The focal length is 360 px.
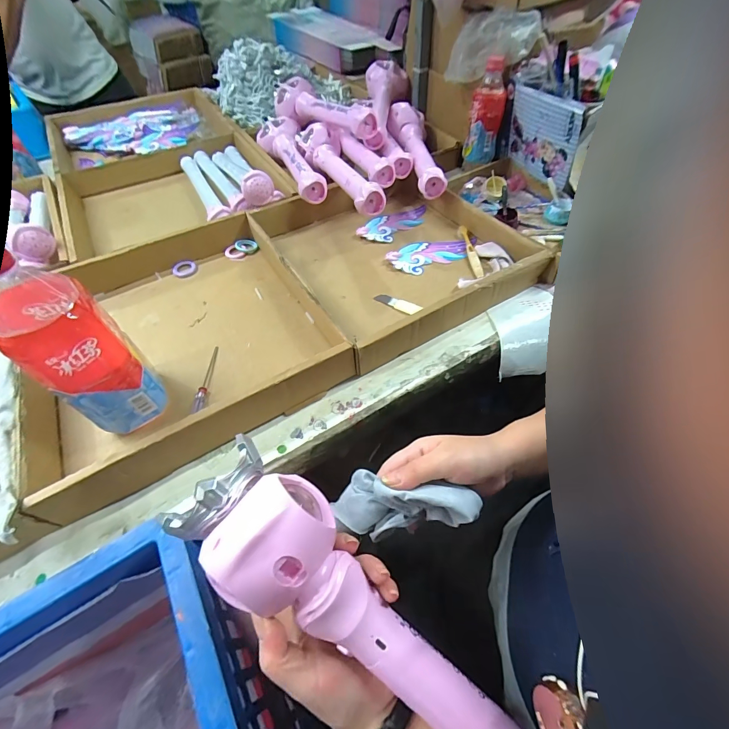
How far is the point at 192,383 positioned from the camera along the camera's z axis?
46.2 centimetres

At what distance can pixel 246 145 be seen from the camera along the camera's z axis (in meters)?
0.789

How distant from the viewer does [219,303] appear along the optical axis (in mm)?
551

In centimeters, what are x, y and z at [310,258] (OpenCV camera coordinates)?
(-9.1, -18.2, 60.7)

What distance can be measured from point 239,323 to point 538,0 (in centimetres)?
71.9

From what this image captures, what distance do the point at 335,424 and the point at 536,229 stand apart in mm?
511

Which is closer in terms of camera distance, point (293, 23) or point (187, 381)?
point (187, 381)

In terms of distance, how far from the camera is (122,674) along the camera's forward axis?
459mm

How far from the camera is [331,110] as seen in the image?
701 millimetres

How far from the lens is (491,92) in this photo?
25.53 inches

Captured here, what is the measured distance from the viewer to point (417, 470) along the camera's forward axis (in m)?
0.298

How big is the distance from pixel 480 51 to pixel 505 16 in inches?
2.31

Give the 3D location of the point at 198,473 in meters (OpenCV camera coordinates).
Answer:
(-0.180, 0.119, 0.395)

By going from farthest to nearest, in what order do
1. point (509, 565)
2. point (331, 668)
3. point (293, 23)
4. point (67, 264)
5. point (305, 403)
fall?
point (293, 23) → point (67, 264) → point (305, 403) → point (509, 565) → point (331, 668)

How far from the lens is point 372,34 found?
101.5 cm

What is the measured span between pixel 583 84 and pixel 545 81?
0.203 ft

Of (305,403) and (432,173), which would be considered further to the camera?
(432,173)

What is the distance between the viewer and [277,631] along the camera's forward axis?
233 millimetres

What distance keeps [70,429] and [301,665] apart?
0.372m

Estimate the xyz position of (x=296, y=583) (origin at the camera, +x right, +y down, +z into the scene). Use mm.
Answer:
(-42, 135, 223)

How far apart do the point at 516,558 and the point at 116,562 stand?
0.371 meters

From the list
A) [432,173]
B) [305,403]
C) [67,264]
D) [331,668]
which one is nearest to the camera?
[331,668]

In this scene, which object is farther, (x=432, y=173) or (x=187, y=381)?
(x=432, y=173)
